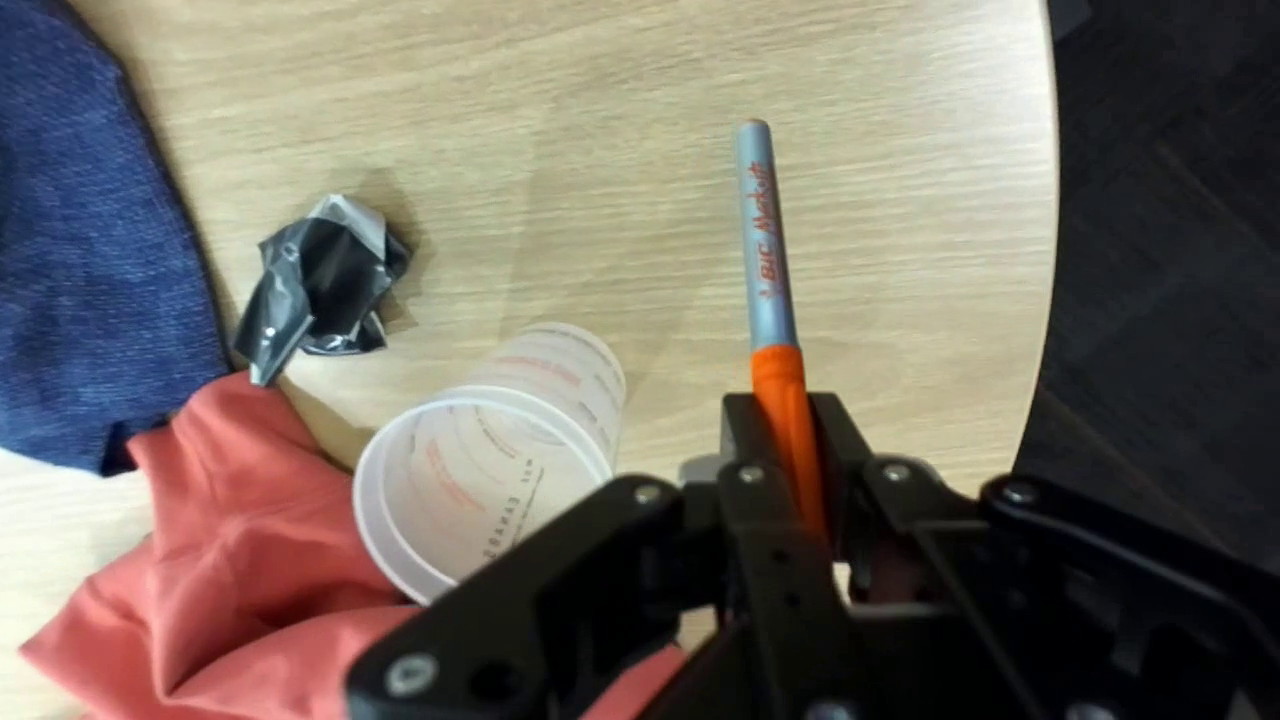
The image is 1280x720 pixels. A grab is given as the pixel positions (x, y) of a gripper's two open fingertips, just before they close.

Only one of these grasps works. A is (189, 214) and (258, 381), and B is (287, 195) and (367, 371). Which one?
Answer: B

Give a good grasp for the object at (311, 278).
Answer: [[294, 200], [359, 366]]

